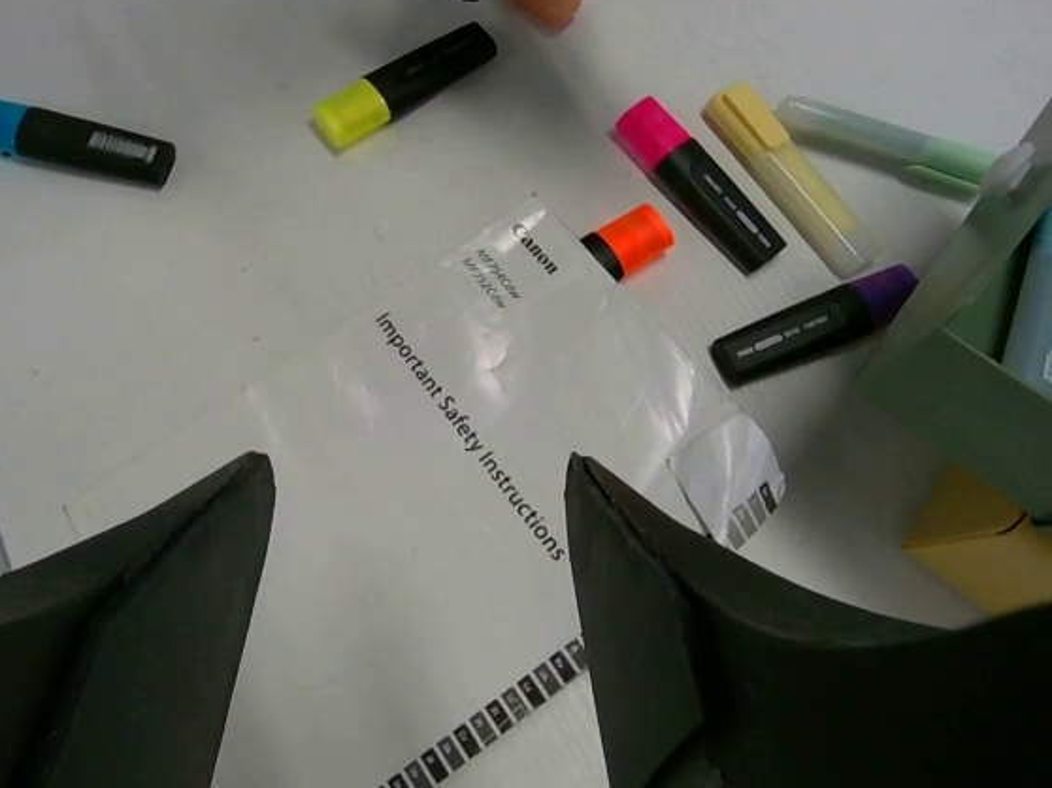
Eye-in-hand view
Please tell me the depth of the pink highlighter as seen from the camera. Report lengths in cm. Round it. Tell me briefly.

The distance between the lens and the pink highlighter is 37cm.

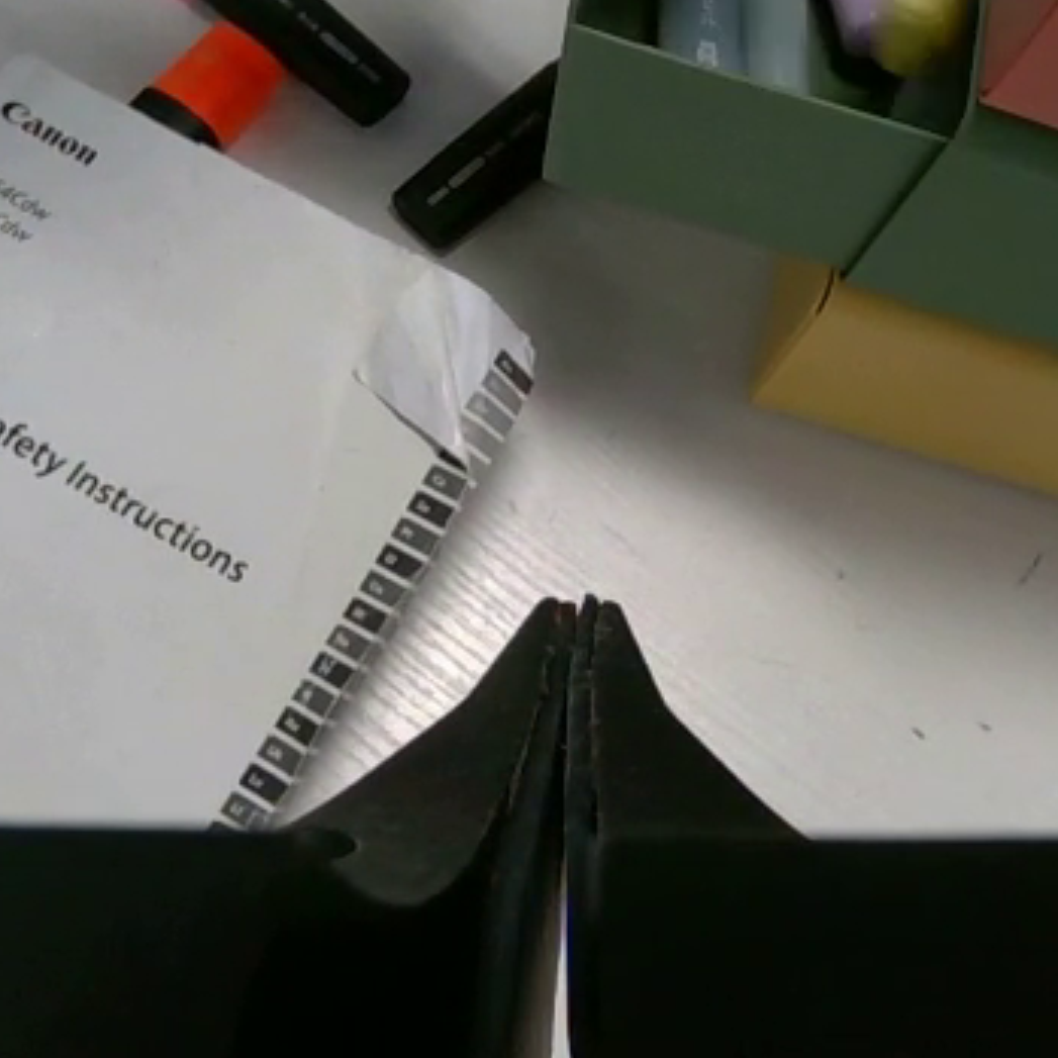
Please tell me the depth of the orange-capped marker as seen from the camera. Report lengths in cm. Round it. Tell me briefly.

The distance between the lens and the orange-capped marker is 35cm.

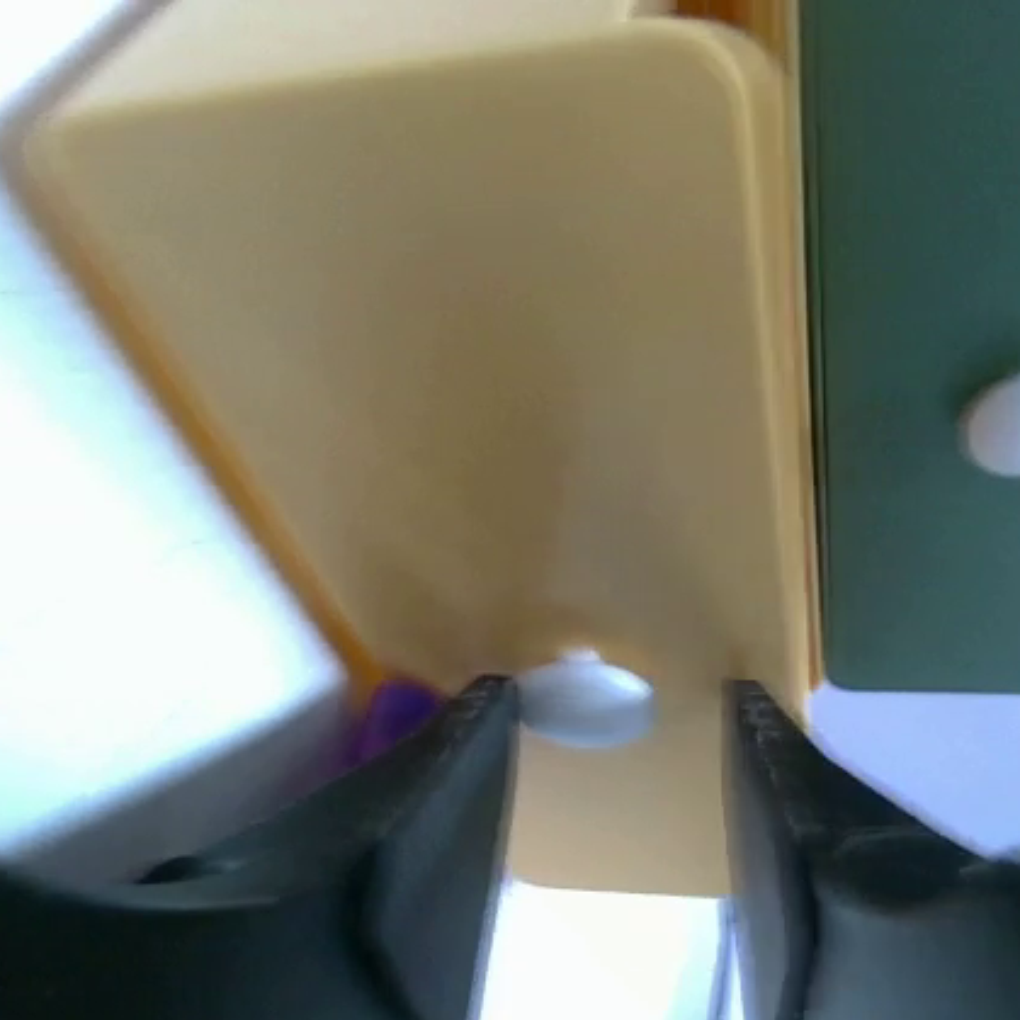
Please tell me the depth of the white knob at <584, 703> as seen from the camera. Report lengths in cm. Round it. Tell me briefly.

The distance between the lens and the white knob at <584, 703> is 14cm.

